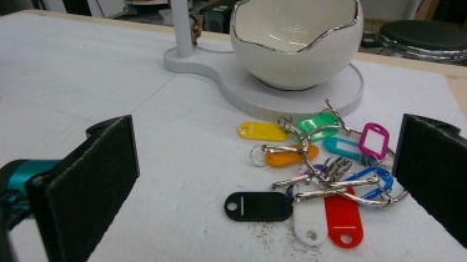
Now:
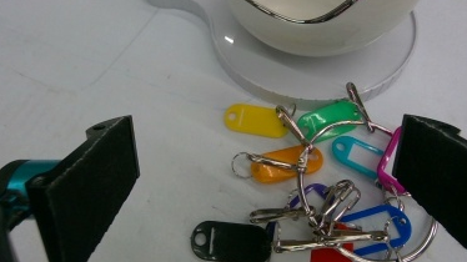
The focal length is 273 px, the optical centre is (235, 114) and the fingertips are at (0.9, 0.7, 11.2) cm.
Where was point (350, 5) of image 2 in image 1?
[321, 39]
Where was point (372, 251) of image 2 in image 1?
[370, 197]
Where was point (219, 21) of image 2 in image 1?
[226, 75]
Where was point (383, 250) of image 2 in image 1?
[377, 195]
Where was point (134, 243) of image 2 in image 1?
[172, 216]
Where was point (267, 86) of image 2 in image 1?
[269, 107]
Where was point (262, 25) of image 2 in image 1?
[266, 60]
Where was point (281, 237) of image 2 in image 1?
[299, 192]
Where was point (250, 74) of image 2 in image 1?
[255, 101]
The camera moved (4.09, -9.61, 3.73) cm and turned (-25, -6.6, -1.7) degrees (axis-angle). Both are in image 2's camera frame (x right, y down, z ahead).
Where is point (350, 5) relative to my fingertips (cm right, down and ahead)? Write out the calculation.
In image 1: (321, 39)
Lens distortion: small
Corrected for the turn = (321, 39) rotated by (25, 6.6, 1.7) degrees = (392, -123)
Disparity in y = -123 − 5 = -128 px
Pixels from centre = -123 − 114 = -237 px
Depth = (focal length × move down − pixels from centre × move ahead) ÷ disparity = (273 × (-9.61) − (-237) × 3.73) ÷ (-128) = (-2623.53 − (-884.01)) ÷ (-128) = -1739.52 ÷ (-128) = 13.6 cm
Right of the camera = (x − centre x) × depth ÷ focal length = (350 − 235) × 13.6 ÷ 273 = 5.7 cm
Down from the camera = (y − centre y) × depth ÷ focal length = (5 − 114) × 13.6 ÷ 273 = -5.4 cm
From the fingertips = (right, down, depth) − fingertips = (5.7, -5.4, 13.6) − (0.9, 0.7, 11.2) = (4.8, -6.1, 2.4) cm
Would closing now pinch that exact spot? no
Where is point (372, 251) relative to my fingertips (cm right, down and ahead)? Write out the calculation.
In image 1: (370, 197)
Lens distortion: small
Corrected for the turn = (370, 197) rotated by (25, 6.6, 1.7) degrees = (405, 81)
Disparity in y = 81 − 251 = -170 px
Pixels from centre = 81 − 114 = -33 px
Depth = (focal length × move down − pixels from centre × move ahead) ÷ disparity = (273 × (-9.61) − (-33) × 3.73) ÷ (-170) = (-2623.53 − (-123.09)) ÷ (-170) = -2500.44 ÷ (-170) = 14.7 cm
Right of the camera ≈ 7.5 cm
Down from the camera ≈ 7.5 cm
From the fingertips = (right, down, depth) − fingertips = (7.5, 7.5, 14.7) − (0.9, 0.7, 11.2) = (6.6, 6.8, 3.5) cm
Would closing now pinch that exact spot? no
